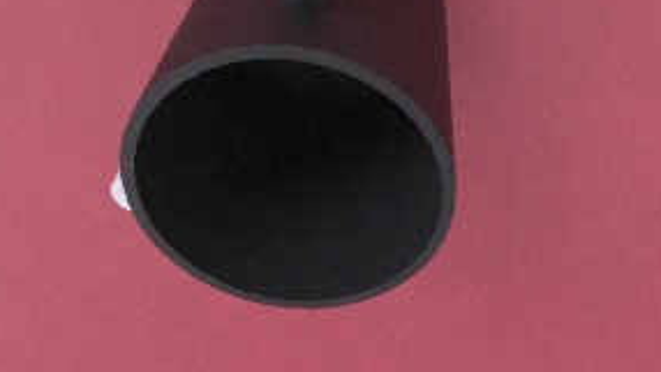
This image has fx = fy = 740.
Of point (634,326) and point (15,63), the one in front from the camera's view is point (15,63).
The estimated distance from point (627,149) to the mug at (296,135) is 125 millimetres.
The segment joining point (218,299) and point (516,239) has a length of 135 millimetres.
